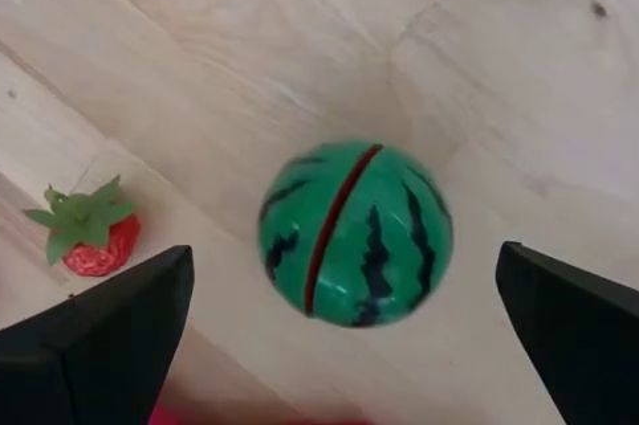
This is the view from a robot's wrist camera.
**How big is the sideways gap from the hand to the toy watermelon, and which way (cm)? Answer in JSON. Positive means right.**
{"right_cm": 0.4}

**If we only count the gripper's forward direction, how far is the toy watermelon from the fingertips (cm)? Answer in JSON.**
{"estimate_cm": 1.2}

